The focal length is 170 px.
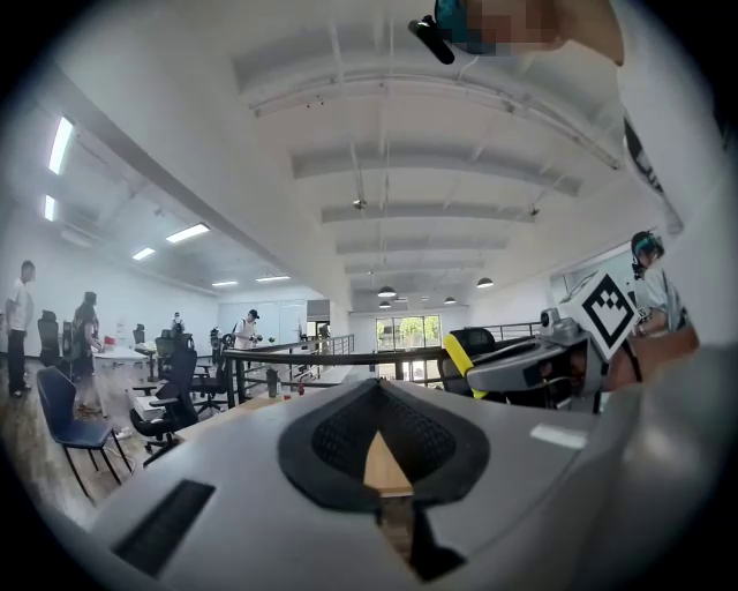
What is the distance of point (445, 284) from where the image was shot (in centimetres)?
686.0

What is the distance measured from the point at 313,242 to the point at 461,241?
429.2cm

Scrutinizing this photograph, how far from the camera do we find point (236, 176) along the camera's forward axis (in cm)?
125.5

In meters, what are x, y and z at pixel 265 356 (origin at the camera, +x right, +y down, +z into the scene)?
(-0.902, 0.547, 1.309)

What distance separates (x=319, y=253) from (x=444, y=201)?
9.988 ft

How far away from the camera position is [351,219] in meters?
3.756

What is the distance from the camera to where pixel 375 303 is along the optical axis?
7.186 meters

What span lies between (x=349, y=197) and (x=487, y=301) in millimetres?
5945

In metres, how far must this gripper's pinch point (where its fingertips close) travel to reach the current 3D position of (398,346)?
6.977

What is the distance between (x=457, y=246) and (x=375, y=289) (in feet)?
11.861

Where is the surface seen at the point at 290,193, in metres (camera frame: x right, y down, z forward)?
(-1.263, -1.549, 2.353)

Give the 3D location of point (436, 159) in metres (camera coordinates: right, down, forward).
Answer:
(1.028, -2.087, 2.245)

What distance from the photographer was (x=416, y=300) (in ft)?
22.599

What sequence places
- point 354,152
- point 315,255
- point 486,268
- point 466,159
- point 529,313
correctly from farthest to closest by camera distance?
point 486,268, point 529,313, point 315,255, point 466,159, point 354,152

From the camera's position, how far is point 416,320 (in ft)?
22.292

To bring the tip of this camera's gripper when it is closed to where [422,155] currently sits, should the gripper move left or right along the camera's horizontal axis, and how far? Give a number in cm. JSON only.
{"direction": "right", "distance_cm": 80.4}

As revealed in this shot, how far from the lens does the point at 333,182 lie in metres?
2.840

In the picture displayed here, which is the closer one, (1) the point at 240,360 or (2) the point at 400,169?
(1) the point at 240,360

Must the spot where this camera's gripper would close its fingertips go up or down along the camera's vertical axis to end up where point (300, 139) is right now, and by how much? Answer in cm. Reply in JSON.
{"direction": "up", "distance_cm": 219.7}

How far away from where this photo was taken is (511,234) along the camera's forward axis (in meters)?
4.321

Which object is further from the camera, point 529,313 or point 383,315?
point 383,315

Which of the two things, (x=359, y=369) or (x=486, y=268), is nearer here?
(x=486, y=268)

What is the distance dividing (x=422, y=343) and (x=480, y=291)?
3068 millimetres

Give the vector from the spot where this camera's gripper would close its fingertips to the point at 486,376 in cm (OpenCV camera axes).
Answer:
(11.0, 3.3, 3.9)

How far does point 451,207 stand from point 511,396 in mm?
4389

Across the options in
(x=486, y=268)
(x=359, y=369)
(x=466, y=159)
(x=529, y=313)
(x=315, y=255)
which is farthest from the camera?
(x=359, y=369)

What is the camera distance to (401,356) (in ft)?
4.158
